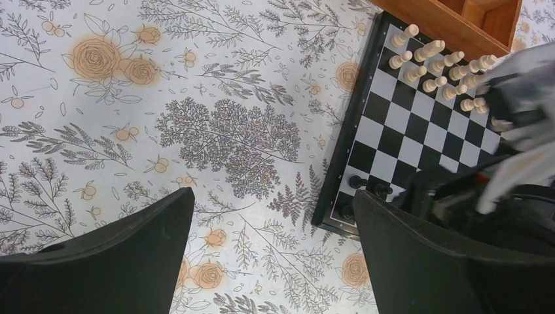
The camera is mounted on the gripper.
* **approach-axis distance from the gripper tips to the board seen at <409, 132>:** 172mm
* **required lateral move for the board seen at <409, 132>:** right
